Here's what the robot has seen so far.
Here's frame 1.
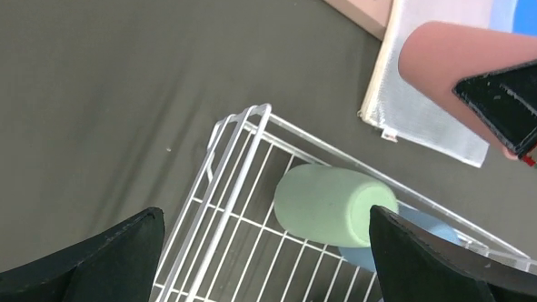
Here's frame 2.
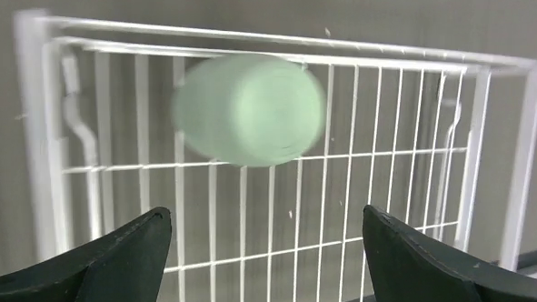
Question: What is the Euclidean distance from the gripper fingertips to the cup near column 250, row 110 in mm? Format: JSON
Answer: {"answer_mm": 54}

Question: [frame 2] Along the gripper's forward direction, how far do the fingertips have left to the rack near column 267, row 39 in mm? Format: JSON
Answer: {"answer_mm": 220}

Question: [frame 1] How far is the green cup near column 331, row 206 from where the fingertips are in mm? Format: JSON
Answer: {"answer_mm": 143}

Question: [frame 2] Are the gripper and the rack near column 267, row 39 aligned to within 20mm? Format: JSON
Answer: {"answer": false}

